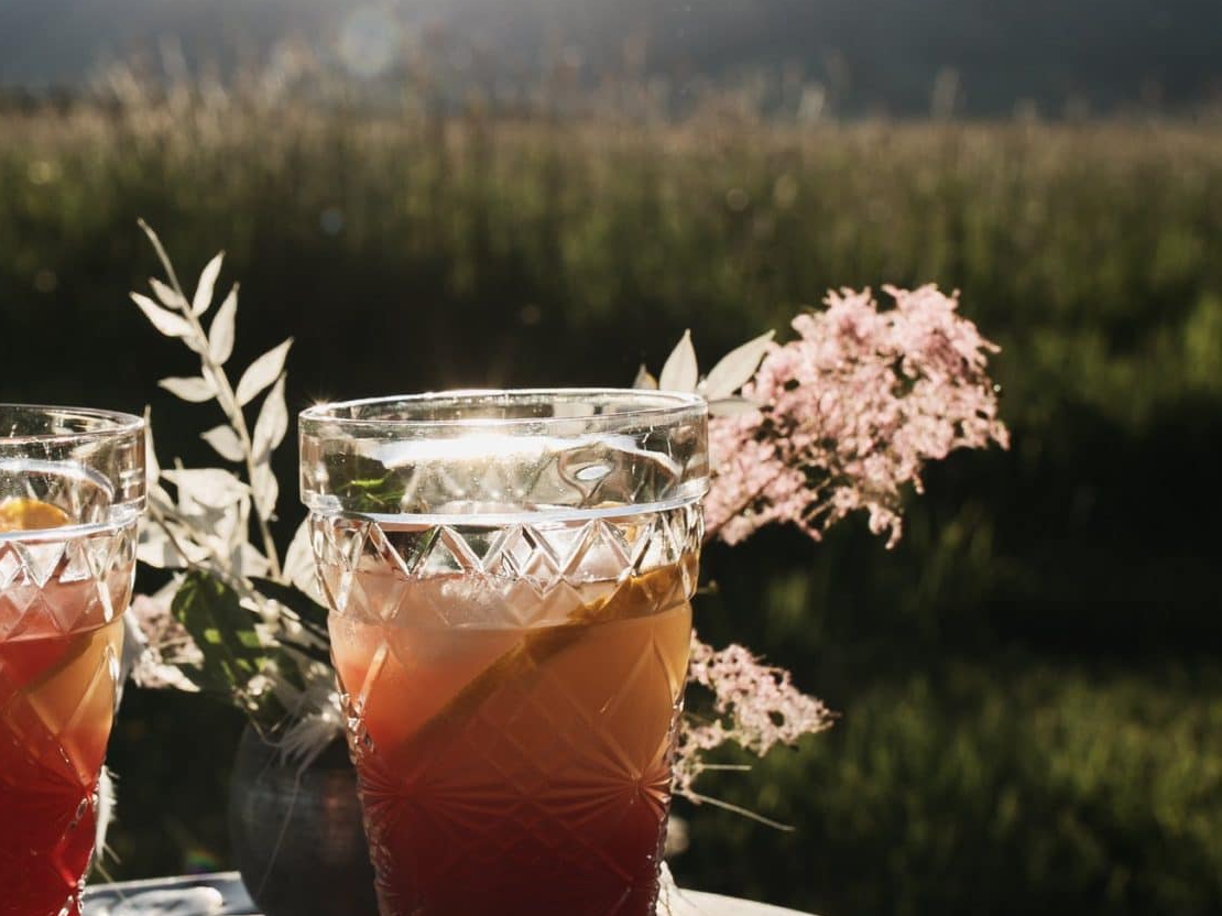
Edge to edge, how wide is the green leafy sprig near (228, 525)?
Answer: approx. 3.8 cm
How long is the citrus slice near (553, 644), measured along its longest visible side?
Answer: approx. 6.4 cm
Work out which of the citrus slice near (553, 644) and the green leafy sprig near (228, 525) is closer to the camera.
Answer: the citrus slice
